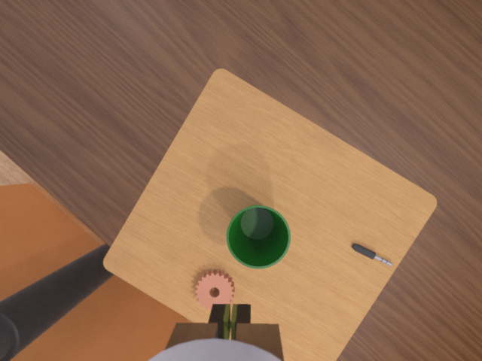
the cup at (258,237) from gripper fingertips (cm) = 35.8
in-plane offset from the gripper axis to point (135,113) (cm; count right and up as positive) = (-17.1, +13.4)
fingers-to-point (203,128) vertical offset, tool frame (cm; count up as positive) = +10.9
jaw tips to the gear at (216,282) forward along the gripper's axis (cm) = 33.3
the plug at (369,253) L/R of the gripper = right
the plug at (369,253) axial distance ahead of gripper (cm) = 34.5
